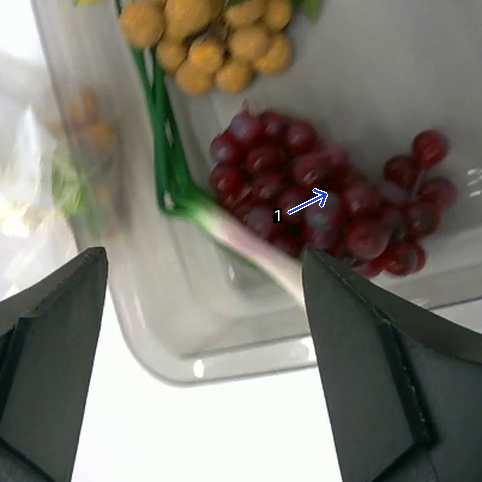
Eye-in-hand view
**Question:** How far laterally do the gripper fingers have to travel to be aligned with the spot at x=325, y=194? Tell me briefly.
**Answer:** About 63 mm right.

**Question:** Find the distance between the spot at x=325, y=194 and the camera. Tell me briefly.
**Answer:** About 244 mm from the camera.

